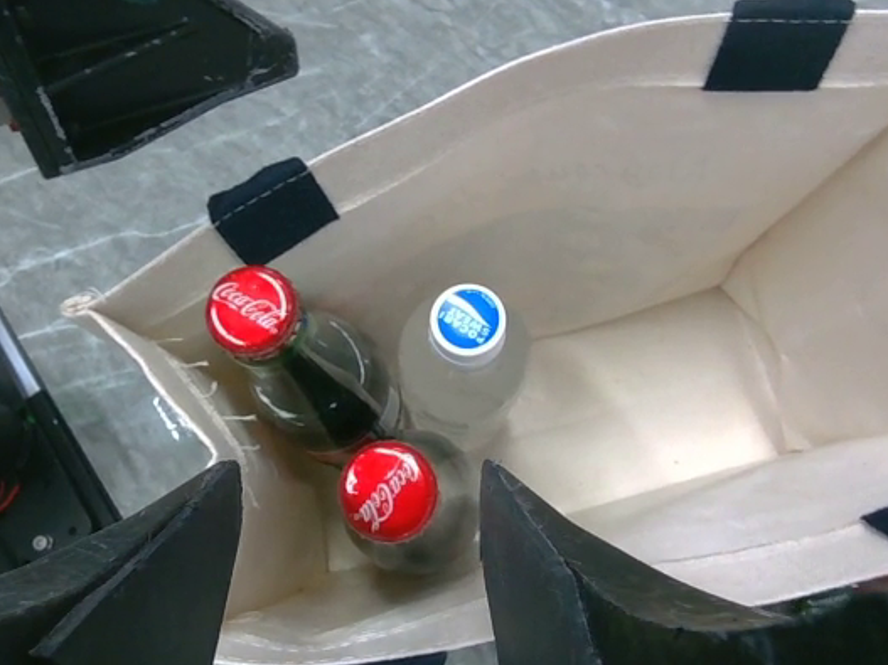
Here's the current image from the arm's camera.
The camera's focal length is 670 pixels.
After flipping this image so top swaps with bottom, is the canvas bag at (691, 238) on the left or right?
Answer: right
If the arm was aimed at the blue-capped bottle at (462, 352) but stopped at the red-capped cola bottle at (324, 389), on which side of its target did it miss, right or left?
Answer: left
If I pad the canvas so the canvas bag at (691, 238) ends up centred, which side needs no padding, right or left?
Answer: left
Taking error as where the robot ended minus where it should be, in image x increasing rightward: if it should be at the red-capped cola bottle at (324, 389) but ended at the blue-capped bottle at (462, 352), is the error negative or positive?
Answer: positive
